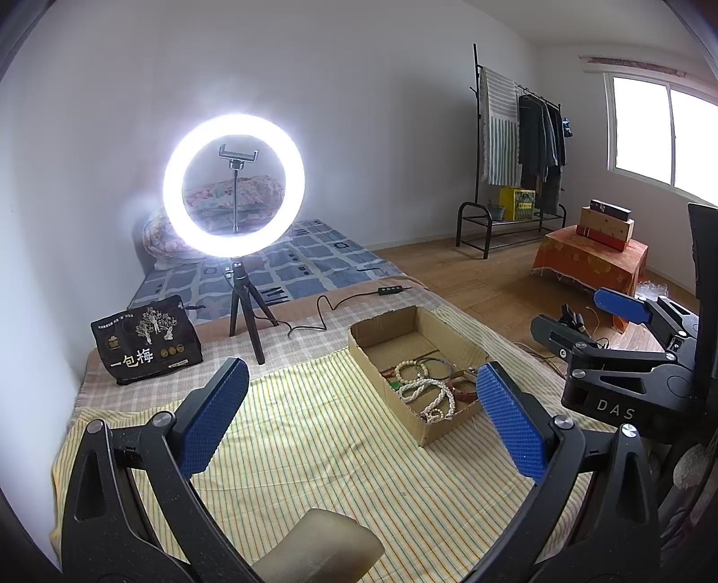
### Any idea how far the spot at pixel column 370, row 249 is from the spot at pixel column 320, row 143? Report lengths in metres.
0.85

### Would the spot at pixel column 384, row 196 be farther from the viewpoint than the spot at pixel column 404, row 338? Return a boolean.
true

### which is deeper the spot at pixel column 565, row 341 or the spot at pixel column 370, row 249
spot at pixel column 370, row 249

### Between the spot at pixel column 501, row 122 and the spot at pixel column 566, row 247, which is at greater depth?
spot at pixel column 501, row 122

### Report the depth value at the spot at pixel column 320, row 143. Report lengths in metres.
1.59

